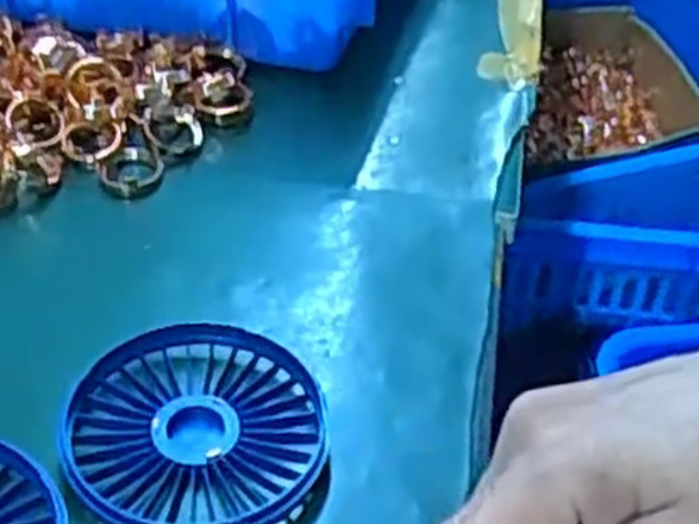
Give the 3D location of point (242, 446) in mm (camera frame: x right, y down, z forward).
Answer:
(-35, 61, 363)

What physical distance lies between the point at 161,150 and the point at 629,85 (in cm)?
109.7

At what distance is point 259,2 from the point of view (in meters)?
0.50

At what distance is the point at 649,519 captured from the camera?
0.916 feet

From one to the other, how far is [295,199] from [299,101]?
73 millimetres

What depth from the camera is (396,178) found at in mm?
479

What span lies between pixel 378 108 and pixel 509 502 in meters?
0.27

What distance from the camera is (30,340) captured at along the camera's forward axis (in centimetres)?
39.3

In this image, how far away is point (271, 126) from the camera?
499 millimetres

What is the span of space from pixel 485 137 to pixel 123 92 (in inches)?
6.42

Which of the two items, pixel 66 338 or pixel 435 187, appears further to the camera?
pixel 435 187

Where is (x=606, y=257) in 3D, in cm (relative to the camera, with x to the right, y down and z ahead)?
(22.5, -0.4, 99.9)

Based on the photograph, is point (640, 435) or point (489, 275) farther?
point (489, 275)

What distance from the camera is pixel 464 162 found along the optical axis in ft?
1.61

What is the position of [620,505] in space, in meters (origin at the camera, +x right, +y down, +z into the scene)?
(0.066, 0.060, 0.282)

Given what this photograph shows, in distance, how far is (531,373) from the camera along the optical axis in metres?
1.03

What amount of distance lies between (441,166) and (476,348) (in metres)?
0.11

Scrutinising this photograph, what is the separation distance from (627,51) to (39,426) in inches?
49.18

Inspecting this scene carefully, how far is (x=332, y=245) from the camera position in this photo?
17.50 inches

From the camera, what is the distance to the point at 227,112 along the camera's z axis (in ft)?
1.61

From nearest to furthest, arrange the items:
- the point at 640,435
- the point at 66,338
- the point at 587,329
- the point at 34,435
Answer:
the point at 640,435
the point at 34,435
the point at 66,338
the point at 587,329

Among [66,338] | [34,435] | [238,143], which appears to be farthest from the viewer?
[238,143]
